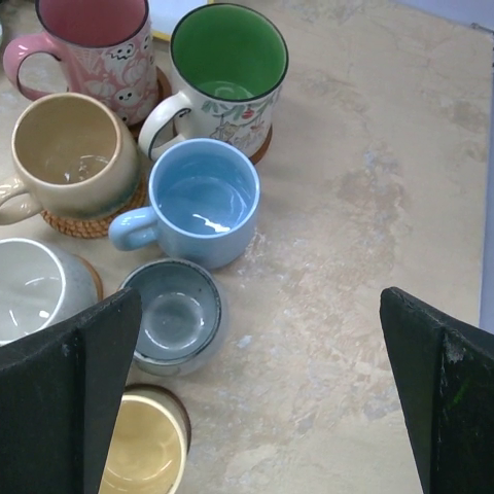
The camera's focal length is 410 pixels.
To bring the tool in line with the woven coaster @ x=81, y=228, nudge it left.
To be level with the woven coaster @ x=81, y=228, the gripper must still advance 183mm.
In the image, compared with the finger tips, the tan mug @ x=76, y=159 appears higher.
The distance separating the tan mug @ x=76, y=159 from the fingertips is 314mm.
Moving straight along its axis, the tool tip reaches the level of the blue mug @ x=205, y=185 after 231mm.
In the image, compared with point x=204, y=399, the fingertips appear higher.
